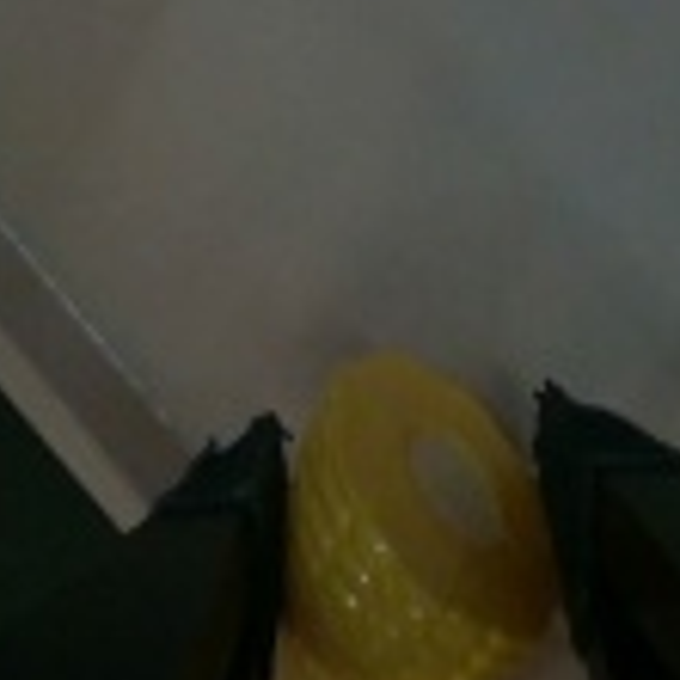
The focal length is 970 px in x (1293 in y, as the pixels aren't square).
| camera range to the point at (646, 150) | 15 centimetres |
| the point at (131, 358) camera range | 18 centimetres |
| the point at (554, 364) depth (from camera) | 16 centimetres |
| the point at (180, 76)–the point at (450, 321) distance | 6 centimetres |
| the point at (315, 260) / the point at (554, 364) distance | 4 centimetres |
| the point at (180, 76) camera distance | 17 centimetres |
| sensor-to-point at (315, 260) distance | 17 centimetres |
